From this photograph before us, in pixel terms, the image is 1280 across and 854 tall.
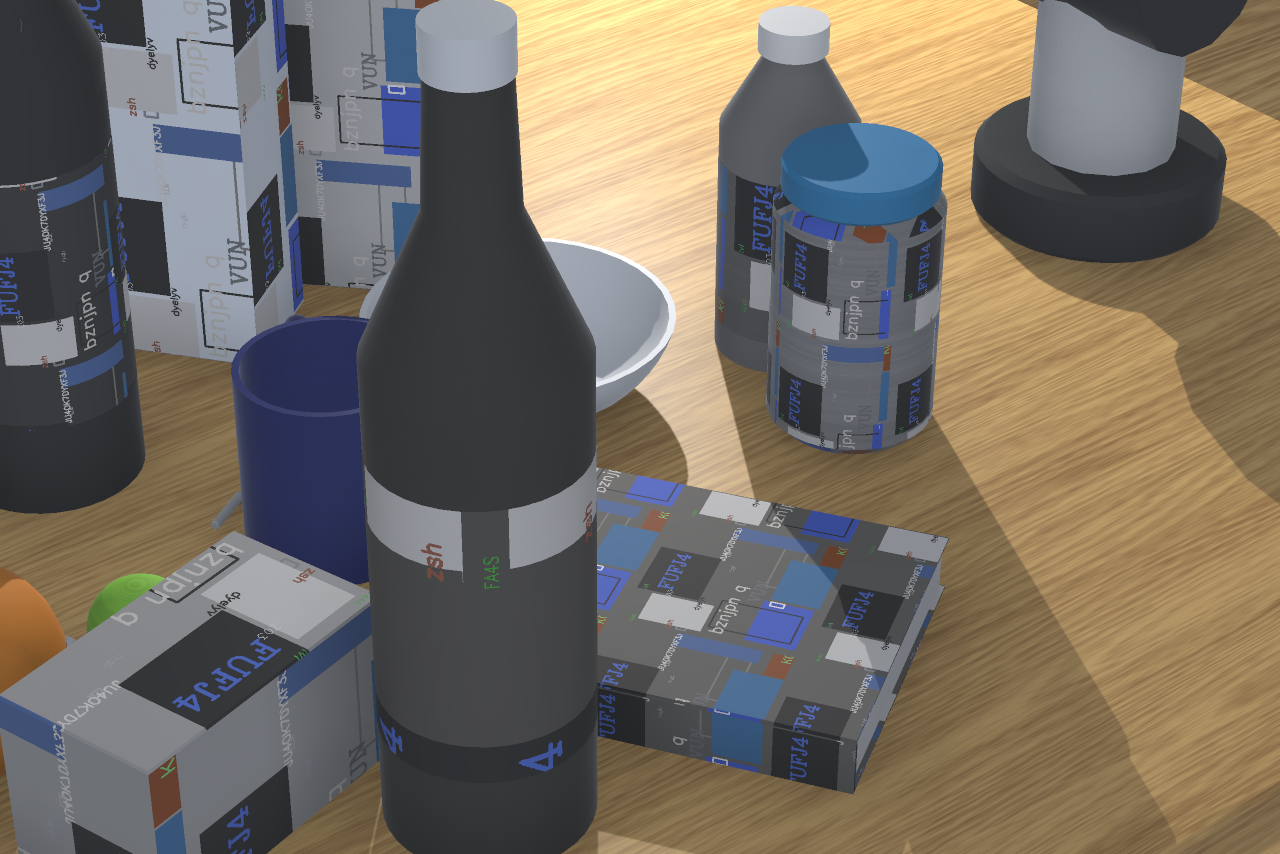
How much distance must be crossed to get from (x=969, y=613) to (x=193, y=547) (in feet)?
1.010

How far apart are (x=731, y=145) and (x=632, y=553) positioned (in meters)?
0.204

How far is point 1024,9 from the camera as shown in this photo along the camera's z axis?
156.4cm

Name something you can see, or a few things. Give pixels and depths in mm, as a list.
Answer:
- jar [855,287]: 1140 mm

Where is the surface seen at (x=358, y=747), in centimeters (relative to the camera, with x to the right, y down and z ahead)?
(-10.0, 11.3, 100.6)

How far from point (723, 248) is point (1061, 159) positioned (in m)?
0.196

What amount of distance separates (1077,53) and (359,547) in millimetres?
426

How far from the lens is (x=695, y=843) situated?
0.985 meters

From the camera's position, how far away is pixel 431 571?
0.906 metres

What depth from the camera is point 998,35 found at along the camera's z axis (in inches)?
60.46

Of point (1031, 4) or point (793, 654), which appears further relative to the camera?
point (1031, 4)

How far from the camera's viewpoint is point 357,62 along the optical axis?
4.070 ft

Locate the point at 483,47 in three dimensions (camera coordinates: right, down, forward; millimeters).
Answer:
(-46, -111, 830)

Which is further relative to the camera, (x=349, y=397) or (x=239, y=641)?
(x=349, y=397)

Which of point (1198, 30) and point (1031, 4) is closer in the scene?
point (1198, 30)

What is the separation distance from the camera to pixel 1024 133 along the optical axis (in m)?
1.362

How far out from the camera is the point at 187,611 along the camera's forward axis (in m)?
0.978

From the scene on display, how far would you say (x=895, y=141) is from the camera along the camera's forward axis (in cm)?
116.0
